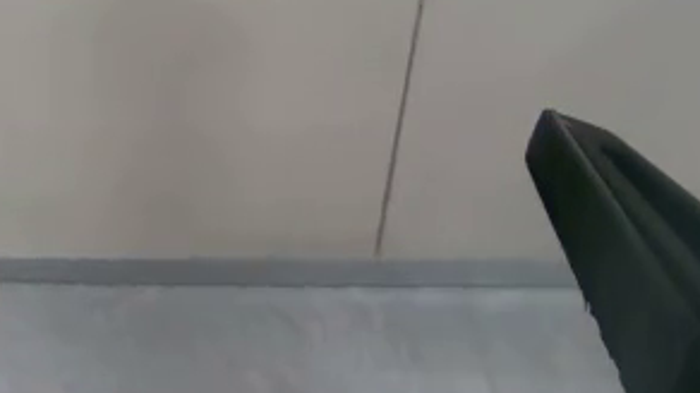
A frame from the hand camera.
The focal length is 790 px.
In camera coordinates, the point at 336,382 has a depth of 861 millimetres.
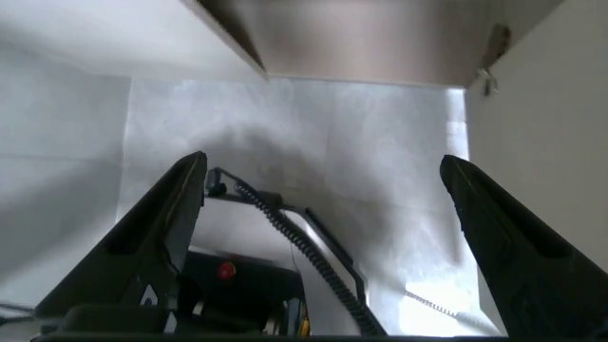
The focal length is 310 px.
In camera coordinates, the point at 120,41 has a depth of 461 millimetres.
